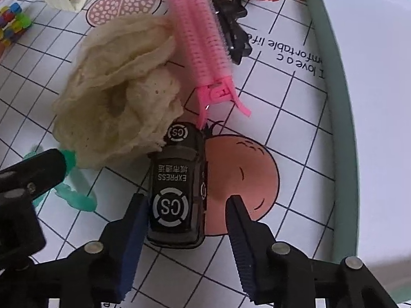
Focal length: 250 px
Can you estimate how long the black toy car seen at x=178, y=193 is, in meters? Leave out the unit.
0.067
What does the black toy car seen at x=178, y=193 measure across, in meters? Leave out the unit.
0.028
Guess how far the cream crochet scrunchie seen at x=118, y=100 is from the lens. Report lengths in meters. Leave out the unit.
0.144
